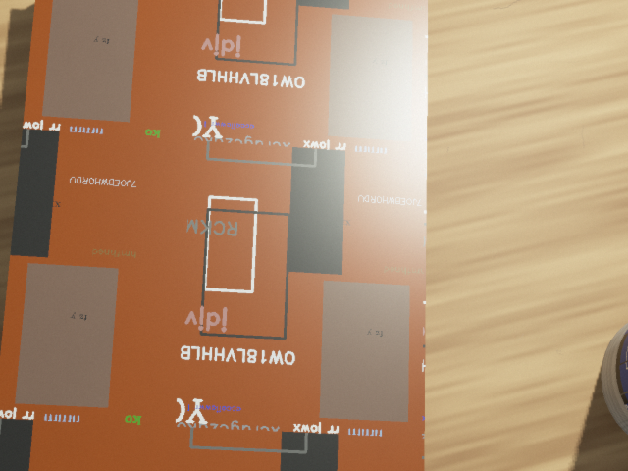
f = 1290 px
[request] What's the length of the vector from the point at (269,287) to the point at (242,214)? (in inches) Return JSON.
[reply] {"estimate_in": 1.0}
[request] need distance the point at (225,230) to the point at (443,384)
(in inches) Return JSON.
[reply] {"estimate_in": 3.6}
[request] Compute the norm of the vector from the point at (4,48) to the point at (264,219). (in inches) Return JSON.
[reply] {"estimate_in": 4.5}
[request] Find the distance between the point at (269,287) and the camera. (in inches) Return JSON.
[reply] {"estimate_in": 15.9}
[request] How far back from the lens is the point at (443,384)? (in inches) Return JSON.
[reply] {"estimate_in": 17.0}
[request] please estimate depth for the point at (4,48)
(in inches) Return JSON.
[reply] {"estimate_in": 17.5}
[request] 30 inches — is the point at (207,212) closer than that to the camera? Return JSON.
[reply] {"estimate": true}
